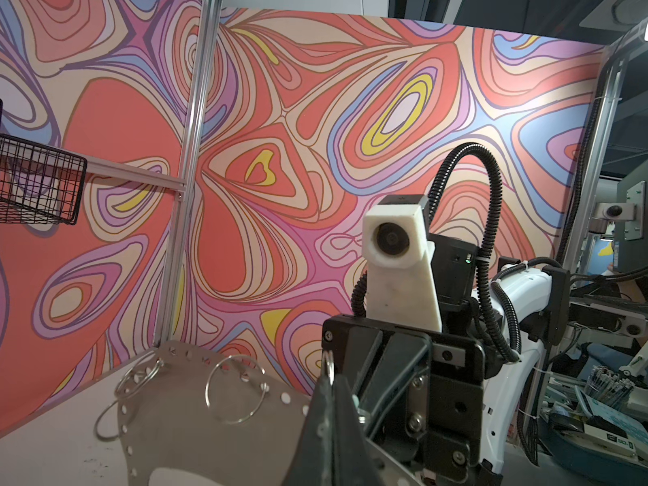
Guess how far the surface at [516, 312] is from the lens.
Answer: 36.3 cm, roughly.
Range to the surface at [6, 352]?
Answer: Roughly 49.0 cm from the viewpoint.
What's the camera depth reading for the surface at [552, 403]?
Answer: It's roughly 85.9 cm from the lens.
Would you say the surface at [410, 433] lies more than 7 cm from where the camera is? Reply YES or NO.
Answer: YES
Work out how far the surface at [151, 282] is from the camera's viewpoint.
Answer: The surface at [151, 282] sits about 78.2 cm away.
